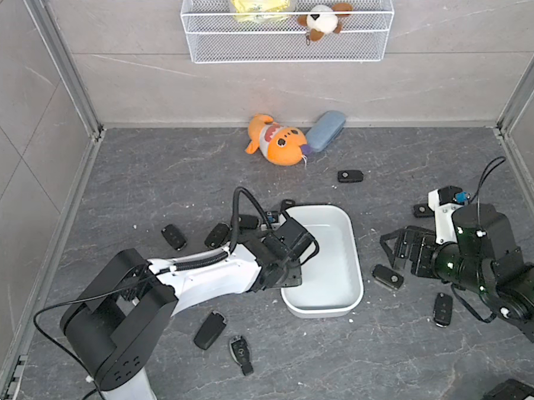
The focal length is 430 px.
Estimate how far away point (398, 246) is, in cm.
67.0
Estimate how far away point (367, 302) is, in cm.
90.5
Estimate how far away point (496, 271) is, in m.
0.550
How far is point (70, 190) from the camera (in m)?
1.163
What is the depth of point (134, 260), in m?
0.499
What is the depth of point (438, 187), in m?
1.097
